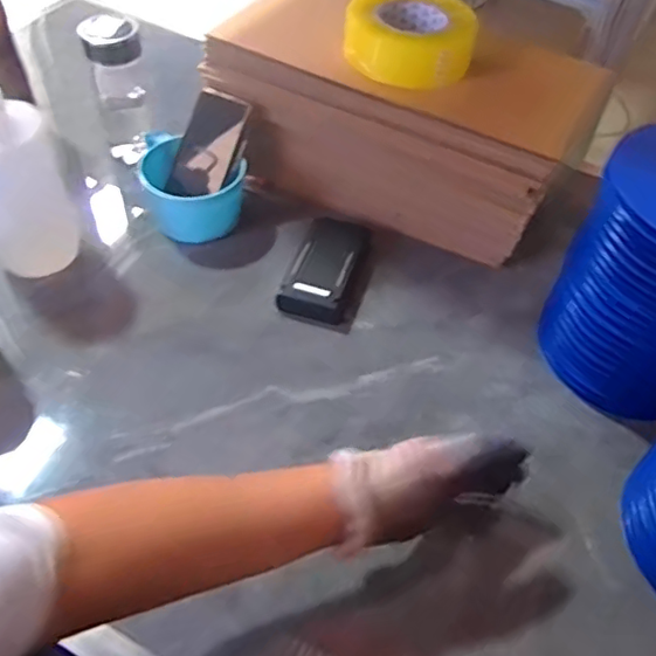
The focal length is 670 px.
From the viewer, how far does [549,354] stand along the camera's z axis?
2.213ft

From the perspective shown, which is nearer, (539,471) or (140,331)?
(539,471)

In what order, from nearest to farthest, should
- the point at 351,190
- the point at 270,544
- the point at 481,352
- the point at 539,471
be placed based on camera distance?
the point at 270,544
the point at 539,471
the point at 481,352
the point at 351,190

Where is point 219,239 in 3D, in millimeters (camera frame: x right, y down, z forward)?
(-124, -102, 764)

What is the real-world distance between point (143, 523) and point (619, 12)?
106.2 centimetres

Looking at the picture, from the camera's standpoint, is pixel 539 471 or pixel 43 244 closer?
pixel 539 471

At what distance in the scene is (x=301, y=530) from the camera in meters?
0.46

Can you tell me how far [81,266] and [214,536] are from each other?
400mm

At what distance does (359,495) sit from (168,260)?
0.38 m

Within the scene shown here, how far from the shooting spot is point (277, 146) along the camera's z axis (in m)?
0.77

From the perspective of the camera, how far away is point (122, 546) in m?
0.40

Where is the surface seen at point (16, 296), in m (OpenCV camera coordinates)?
(-0.305, -0.032, 0.672)

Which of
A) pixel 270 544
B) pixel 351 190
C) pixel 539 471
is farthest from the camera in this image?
pixel 351 190

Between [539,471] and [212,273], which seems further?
[212,273]

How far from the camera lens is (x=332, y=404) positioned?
2.100ft

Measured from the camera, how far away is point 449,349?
2.264ft

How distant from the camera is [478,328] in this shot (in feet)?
2.31

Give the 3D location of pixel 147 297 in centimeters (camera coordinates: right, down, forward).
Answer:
(-18.7, -3.3, 70.6)

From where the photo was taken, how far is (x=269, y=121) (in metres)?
0.74

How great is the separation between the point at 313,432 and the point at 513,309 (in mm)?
259

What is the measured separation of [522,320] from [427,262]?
0.399 feet

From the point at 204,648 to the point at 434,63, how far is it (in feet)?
1.80

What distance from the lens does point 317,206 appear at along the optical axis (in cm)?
79.8
